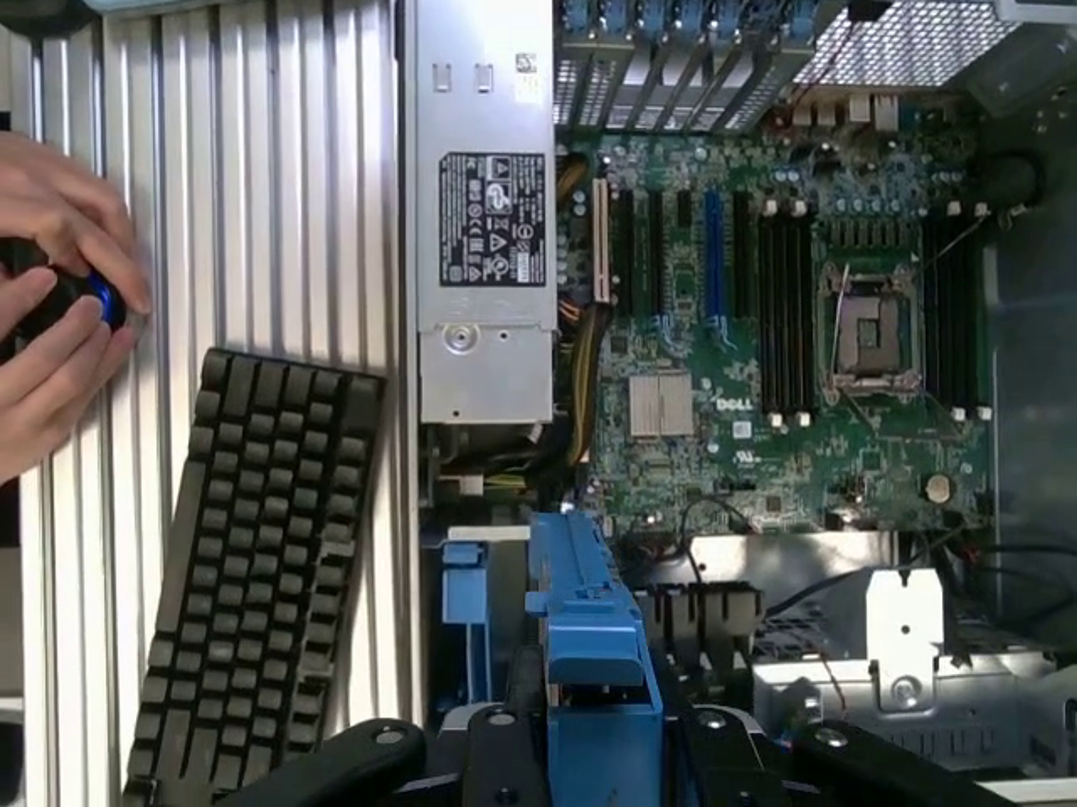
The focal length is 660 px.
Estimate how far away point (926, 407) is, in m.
0.482
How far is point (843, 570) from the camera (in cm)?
48.2
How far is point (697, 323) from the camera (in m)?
0.471
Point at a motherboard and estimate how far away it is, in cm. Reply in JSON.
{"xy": [795, 369], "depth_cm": 47.4}
